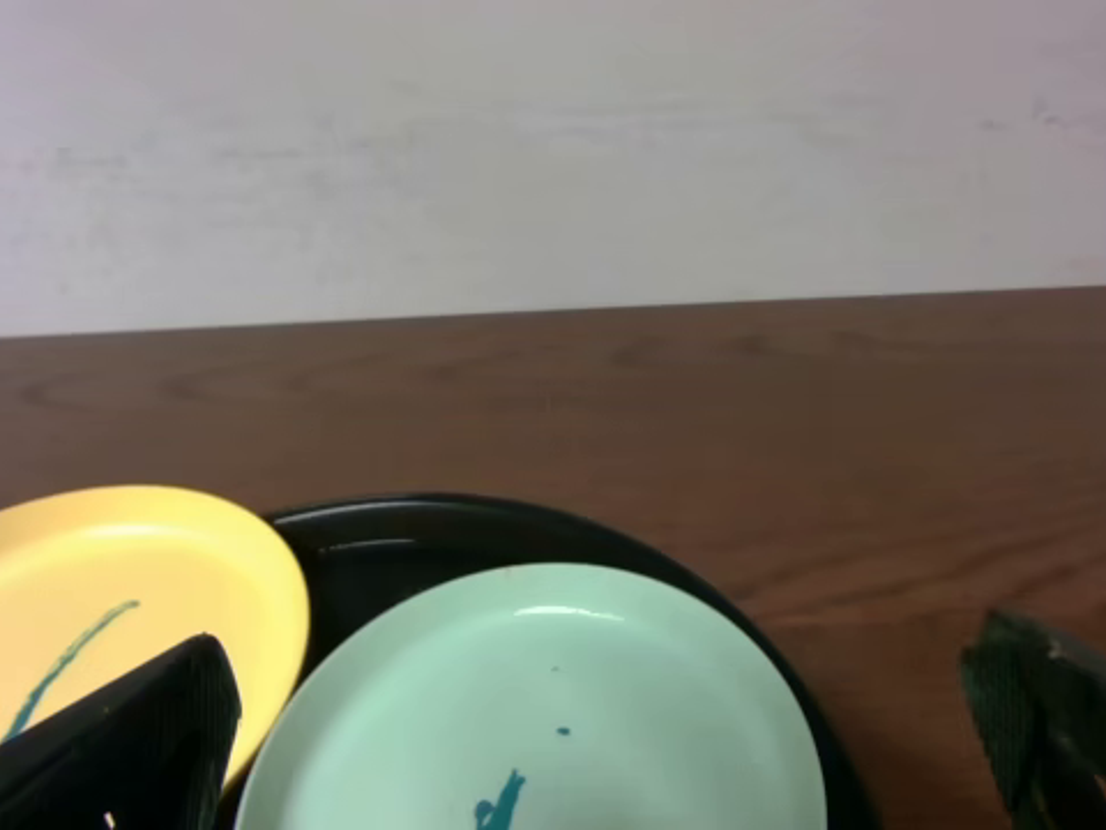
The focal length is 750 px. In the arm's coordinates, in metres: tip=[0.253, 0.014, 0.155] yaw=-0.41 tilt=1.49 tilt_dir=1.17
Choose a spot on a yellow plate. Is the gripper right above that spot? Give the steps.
Yellow plate: at (17, 612)
Where the gripper would land: below the picture
Offset right in the picture ≈ -0.244 m
Offset up in the picture ≈ 0.161 m
Picture right, in the arm's axes = (cos(yaw), sin(yaw)) = (cos(-0.41), sin(-0.41)) = (0.917, -0.399)
Picture up, in the arm's axes = (-sin(yaw), cos(yaw)) = (0.399, 0.917)
Move = offset right × picture right + offset up × picture up = -0.244 × (0.917, -0.399) + 0.161 × (0.399, 0.917) = (-0.160, 0.245) m
Target = tip + move = (0.253, 0.014) + (-0.160, 0.245) = (0.093, 0.259) m
Distance to move = √((-0.160)² + 0.245²) = 0.293 m
Lined up (within 0.02 m)? 0.293 ≥ 0.02, so no
